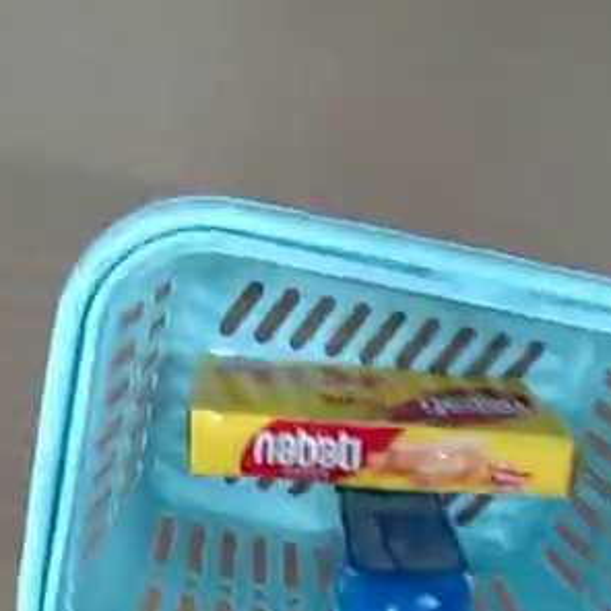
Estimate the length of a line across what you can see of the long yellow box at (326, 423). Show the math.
True span ≈ 19.5 cm
Edge pixels: (191, 414), (572, 442)
Apparent span = √((572 - 191)² + (442 - 414)²) = 382 px
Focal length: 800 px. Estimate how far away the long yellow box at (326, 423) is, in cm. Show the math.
Distance = focal length · true span / apparent span = 800 · 19.5 / 382 = 40.8 cm
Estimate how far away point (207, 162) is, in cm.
45.8
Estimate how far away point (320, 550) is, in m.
0.504
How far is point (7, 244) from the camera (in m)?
0.471
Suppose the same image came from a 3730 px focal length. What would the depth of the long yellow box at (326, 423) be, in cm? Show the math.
Distance = focal length · true span / apparent span = 3730 · 19.5 / 382 = 190.4 cm
